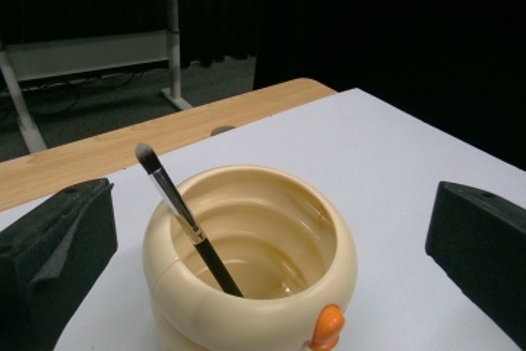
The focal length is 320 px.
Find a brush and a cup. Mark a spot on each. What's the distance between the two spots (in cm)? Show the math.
Brush: pixel (184, 215), depth ≈ 12.9 cm
Cup: pixel (250, 256), depth ≈ 22.5 cm
Difference across the image ≈ 5.1 cm
Depth difference = 22.5 − 12.9 = 9.6 cm
Straight-line distance = √(difference across the image² + depth difference²) = √(5.1² + 9.6²) = 10.9 cm
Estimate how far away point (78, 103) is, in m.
1.719
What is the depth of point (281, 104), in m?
0.492
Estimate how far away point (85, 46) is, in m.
1.406
